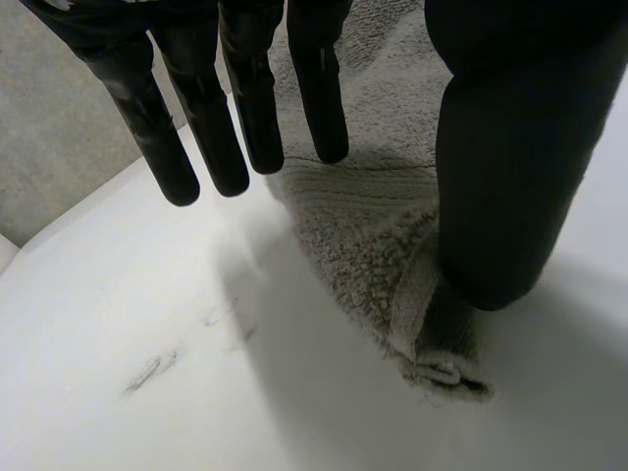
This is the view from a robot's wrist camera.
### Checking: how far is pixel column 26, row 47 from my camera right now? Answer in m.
Approximately 0.55 meters.

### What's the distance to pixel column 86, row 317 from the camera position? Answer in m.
It's about 0.25 meters away.

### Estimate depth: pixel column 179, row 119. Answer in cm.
Somewhere near 65 centimeters.

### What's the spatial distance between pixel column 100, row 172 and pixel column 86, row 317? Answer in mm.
Close to 475 millimeters.

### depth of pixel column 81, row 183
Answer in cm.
Maybe 64 centimeters.

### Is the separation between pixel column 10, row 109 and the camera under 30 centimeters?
No.

